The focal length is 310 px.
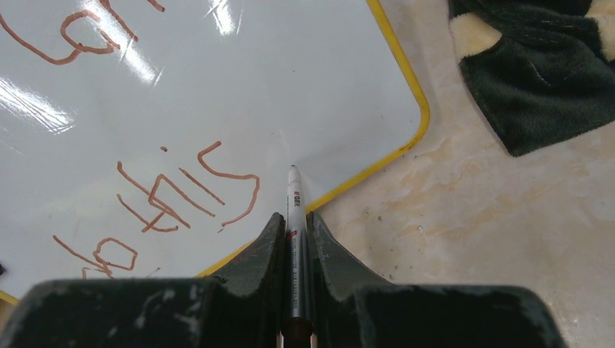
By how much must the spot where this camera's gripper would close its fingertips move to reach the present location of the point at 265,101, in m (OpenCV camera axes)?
(-0.023, -0.068, 0.052)

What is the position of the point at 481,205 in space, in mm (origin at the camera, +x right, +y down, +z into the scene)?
(118, 20, 213)

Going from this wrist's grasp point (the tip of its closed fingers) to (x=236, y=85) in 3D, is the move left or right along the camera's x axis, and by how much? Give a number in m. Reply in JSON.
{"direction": "left", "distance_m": 0.040}

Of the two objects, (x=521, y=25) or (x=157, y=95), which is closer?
(x=157, y=95)

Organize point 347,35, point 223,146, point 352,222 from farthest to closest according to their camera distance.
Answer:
point 352,222 → point 223,146 → point 347,35

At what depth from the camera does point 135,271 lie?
0.253m

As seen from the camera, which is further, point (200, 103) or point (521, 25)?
point (521, 25)

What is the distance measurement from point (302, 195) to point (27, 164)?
184 mm

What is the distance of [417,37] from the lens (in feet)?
0.916

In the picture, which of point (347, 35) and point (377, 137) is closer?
point (347, 35)

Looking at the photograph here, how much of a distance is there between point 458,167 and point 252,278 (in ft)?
0.647

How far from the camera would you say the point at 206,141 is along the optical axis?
0.684 ft

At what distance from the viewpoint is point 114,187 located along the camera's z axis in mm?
217

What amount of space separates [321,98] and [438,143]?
101 millimetres

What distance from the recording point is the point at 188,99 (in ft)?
0.640

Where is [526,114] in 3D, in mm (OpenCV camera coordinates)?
(148, -42, 210)

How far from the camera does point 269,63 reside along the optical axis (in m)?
0.190

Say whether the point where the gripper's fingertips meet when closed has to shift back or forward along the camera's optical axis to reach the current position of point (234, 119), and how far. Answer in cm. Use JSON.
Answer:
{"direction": "forward", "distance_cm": 5.5}

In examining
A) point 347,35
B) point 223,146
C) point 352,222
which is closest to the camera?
point 347,35

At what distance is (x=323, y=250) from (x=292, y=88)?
12.7cm

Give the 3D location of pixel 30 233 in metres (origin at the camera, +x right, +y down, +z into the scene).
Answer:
(-0.204, 0.042, 0.228)

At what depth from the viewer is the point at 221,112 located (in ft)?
0.658

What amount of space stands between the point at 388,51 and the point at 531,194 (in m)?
0.131

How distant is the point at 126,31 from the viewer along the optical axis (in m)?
0.174

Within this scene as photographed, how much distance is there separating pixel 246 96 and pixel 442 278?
0.573 ft

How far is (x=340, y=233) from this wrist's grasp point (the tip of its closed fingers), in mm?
106

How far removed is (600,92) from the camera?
7.70 inches
